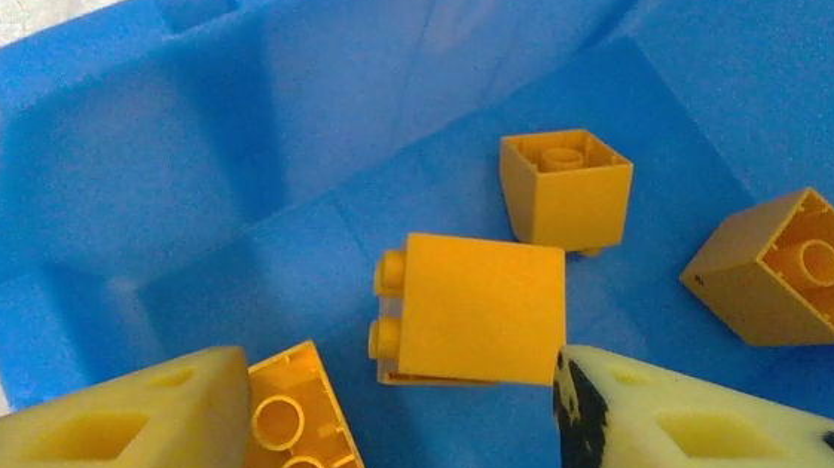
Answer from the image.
From the camera's view, which side of the yellow-orange square plastic brick seen at [784, 271] should you push, left or right, to slide it away from the yellow lego seen at [470, 308]? -> left
Imagine showing someone this image flipped left-to-right; which object would they see farther left, the yellow lego seen at [470, 308] or the yellow-orange square plastic brick seen at [784, 271]? -> the yellow-orange square plastic brick
